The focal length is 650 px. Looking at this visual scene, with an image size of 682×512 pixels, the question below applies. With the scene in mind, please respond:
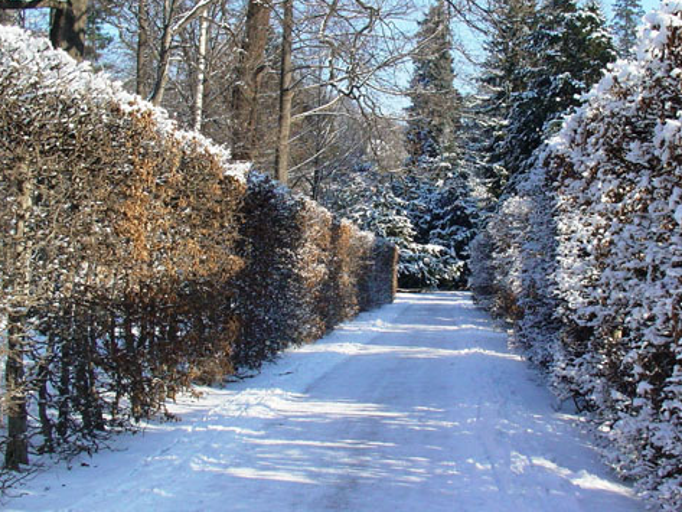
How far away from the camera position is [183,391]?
828 centimetres

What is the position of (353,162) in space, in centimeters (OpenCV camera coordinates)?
(76, -535, 3689)

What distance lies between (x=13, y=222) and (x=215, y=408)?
383cm

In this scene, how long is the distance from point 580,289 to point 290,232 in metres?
6.23

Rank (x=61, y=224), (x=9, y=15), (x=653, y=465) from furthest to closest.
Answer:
(x=9, y=15) > (x=61, y=224) > (x=653, y=465)

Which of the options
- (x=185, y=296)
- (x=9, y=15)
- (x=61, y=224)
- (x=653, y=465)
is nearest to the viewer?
(x=653, y=465)

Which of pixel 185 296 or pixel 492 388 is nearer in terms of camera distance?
pixel 185 296

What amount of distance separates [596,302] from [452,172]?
40824 millimetres

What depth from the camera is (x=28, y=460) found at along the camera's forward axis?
5196mm

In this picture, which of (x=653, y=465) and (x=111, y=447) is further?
(x=111, y=447)

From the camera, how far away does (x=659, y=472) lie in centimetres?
413

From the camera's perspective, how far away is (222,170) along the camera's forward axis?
8677 millimetres

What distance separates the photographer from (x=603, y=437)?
6.46m

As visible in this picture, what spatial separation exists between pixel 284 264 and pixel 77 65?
6.85 meters

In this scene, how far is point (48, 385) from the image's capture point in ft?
18.3

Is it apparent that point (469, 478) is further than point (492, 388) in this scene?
No

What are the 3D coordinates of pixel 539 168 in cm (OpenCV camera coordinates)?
(311, -137, 996)

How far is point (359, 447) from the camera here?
6355 millimetres

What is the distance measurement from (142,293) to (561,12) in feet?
57.6

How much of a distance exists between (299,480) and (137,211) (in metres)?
2.85

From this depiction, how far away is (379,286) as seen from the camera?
1083 inches

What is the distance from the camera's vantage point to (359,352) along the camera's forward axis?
43.5 ft

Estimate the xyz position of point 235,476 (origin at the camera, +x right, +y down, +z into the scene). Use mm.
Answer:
(-849, 1789, 5439)
